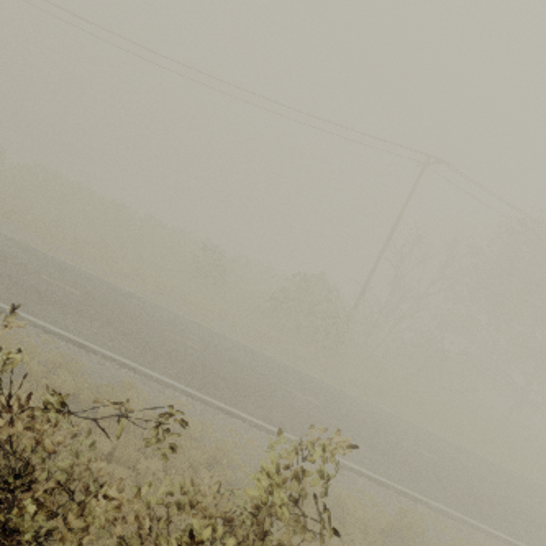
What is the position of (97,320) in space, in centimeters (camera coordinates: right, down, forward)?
(-602, 158, 1742)

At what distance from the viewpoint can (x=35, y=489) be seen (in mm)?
4581

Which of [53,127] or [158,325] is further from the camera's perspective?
[53,127]

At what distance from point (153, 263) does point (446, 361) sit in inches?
730

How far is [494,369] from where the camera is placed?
34.5 metres

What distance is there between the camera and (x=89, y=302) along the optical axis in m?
18.5

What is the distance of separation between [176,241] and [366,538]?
2599 centimetres

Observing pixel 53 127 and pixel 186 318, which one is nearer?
pixel 186 318

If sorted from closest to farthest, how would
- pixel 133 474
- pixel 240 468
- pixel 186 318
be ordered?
pixel 133 474 → pixel 240 468 → pixel 186 318

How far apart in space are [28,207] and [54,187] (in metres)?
6.42

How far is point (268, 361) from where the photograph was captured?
893 inches

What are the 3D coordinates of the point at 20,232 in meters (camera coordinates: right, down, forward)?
(-11.93, -1.95, 23.34)

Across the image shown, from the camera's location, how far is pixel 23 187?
32210 millimetres

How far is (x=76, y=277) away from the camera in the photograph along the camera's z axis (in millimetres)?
20359

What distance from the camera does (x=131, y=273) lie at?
25.2 metres

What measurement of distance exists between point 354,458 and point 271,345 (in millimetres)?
8971

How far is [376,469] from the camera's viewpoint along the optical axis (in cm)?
1782

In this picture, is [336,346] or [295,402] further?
[336,346]

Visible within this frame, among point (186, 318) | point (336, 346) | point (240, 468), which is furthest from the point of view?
point (336, 346)

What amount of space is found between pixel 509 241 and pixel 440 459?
15647mm

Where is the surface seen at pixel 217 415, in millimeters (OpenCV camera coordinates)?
(-1756, 4192, 15954)
